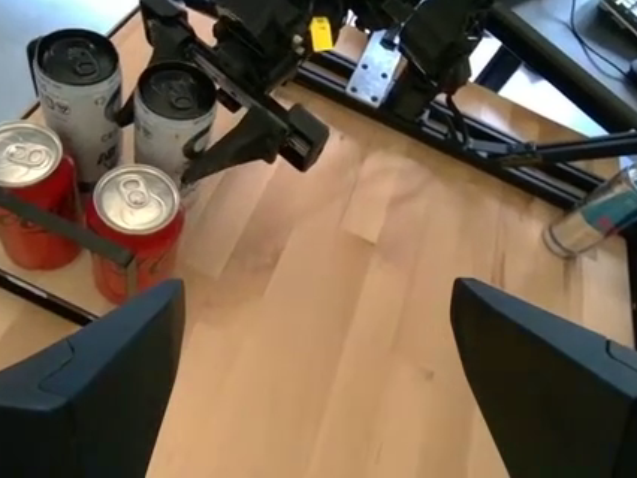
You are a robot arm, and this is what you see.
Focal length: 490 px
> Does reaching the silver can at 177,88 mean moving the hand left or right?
left
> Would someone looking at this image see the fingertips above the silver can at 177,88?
no
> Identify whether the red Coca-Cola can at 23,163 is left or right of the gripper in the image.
left
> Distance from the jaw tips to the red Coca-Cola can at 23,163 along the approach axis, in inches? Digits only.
8.0
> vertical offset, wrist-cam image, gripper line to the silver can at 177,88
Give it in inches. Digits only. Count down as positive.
-0.9
